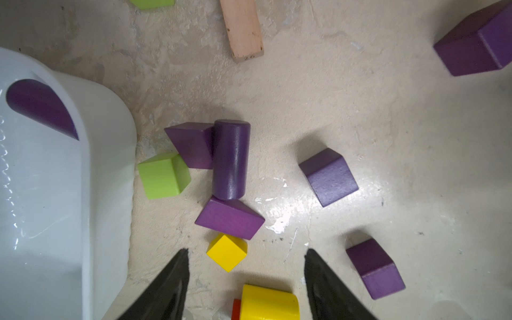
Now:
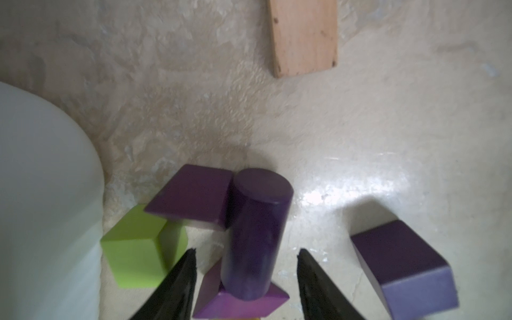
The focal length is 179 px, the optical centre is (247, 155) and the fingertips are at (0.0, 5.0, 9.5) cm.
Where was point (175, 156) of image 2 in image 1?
[180, 118]
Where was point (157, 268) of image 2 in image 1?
[173, 181]
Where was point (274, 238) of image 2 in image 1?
[242, 148]
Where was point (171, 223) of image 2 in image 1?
[180, 158]
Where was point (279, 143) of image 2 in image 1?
[242, 102]
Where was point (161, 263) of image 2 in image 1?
[175, 177]
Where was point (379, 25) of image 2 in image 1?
[289, 27]
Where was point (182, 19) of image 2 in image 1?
[181, 35]
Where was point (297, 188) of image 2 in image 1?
[258, 132]
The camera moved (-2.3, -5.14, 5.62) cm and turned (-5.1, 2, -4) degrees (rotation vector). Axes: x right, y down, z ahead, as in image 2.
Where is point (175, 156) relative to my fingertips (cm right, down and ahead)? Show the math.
Same point in image 1: (180, 118)
Lens distortion: small
With the camera's turn undone = (180, 118) rotated by (5.1, -2, 4) degrees = (174, 95)
Disparity in y = 95 - 156 = -61 px
Pixels from centre = 95 - 155 = -60 px
Depth = (focal length * move down - pixels from centre * move ahead) / disparity = (179 * (-5.14) - (-60) * 5.62) / (-61) = (-920.06 - (-337.2)) / (-61) = -582.86 / (-61) = 9.6 cm
Right of the camera = (x - centre x) * depth / focal length = (175 - 247) * 9.6 / 179 = -3.9 cm
Down from the camera = (y - centre y) * depth / focal length = (156 - 155) * 9.6 / 179 = 0.1 cm
From the fingertips = (right, down, depth) - fingertips = (-3.9, 0.1, 9.6) - (0.0, 5.0, 9.5) = (-3.9, -4.9, 0.1) cm
If I closed now, would that point be between the fingertips? no
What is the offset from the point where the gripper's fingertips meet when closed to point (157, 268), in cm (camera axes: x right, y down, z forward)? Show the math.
Same point in image 1: (173, 181)
Lens distortion: small
With the camera's turn undone = (173, 181) rotated by (5.1, -2, 4) degrees = (165, 160)
Disparity in y = 160 - 268 = -108 px
Pixels from centre = 160 - 155 = 5 px
Depth = (focal length * move down - pixels from centre * move ahead) / disparity = (179 * (-5.14) - 5 * 5.62) / (-108) = (-920.06 - 28.1) / (-108) = -948.16 / (-108) = 8.8 cm
Right of the camera ≈ -4.4 cm
Down from the camera ≈ 5.2 cm
From the fingertips = (right, down, depth) - fingertips = (-4.4, 5.2, 8.8) - (0.0, 5.0, 9.5) = (-4.4, 0.2, -0.7) cm
If I closed now, would that point be between the fingertips? maybe
